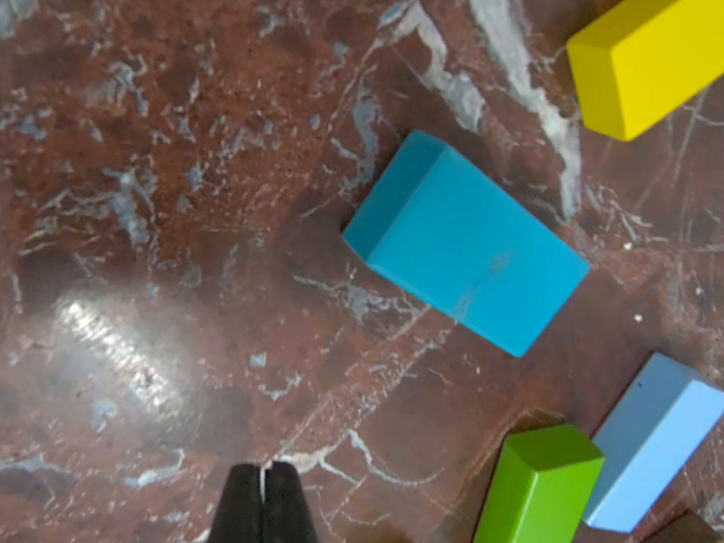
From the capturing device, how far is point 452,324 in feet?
0.508

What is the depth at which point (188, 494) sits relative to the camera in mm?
139

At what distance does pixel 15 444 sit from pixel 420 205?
104 millimetres

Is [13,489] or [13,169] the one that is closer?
[13,169]

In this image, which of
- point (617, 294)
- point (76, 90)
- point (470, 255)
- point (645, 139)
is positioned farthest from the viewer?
point (617, 294)

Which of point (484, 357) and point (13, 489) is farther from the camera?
point (484, 357)

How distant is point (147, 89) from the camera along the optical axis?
8.8cm

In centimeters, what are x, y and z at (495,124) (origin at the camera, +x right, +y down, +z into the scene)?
(3.1, -3.4, 13.0)

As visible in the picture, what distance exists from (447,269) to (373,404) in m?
0.050

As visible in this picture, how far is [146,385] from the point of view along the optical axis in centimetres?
11.8

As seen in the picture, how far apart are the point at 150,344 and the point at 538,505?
13.6 centimetres

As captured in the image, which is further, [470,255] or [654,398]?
[654,398]

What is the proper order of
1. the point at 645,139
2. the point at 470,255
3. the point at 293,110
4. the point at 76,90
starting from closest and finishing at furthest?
the point at 76,90
the point at 293,110
the point at 470,255
the point at 645,139

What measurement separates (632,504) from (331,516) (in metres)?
0.113

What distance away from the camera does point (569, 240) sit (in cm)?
16.1

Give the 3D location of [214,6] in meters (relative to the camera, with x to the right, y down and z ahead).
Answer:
(-0.027, -0.046, 0.087)

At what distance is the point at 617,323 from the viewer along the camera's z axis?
0.189 meters

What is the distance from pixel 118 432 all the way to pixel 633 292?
0.160m

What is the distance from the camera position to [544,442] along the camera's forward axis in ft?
0.626

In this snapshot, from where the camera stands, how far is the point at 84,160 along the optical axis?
0.088 m

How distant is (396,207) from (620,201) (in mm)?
83

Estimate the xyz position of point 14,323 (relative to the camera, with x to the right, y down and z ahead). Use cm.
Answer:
(-7.2, 1.1, 9.6)

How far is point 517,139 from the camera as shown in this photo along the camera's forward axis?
0.136 metres
